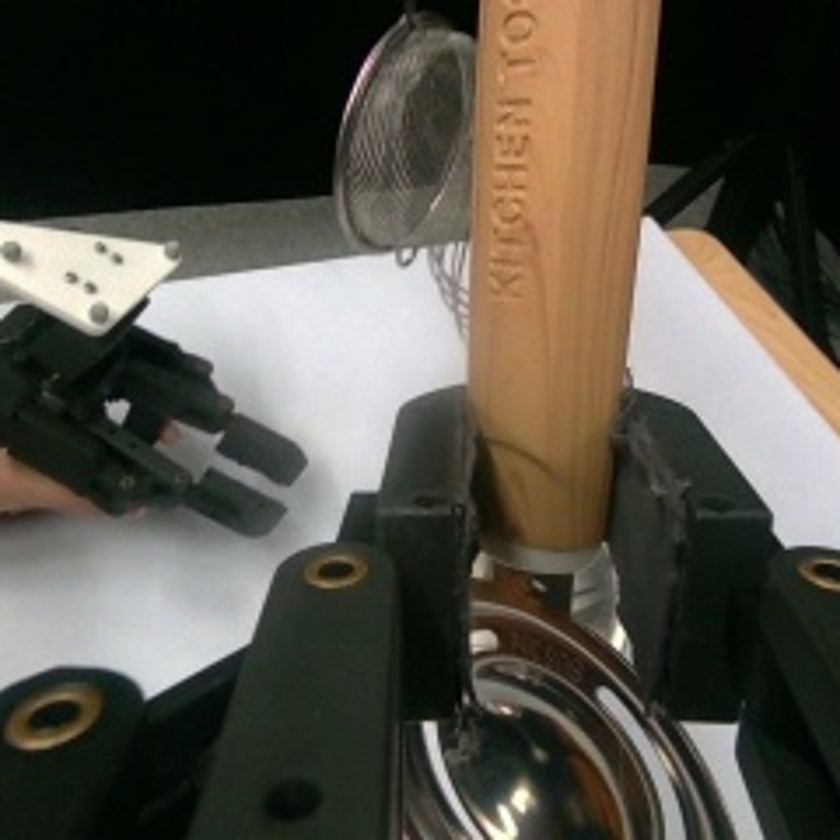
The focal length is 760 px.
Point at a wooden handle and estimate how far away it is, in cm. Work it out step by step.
Pixel: (565, 61)
Edge pixels: (475, 268), (632, 278)
Span in pixels = sqrt((632 - 475)**2 + (278 - 268)**2) = 157 px
Actual span ~ 1.9 cm
Depth = focal length * actual span / span in pixels = 760 * 1.9 / 157 = 9.2 cm
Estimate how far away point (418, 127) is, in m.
0.204
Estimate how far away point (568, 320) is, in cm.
9.3
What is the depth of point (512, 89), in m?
0.088
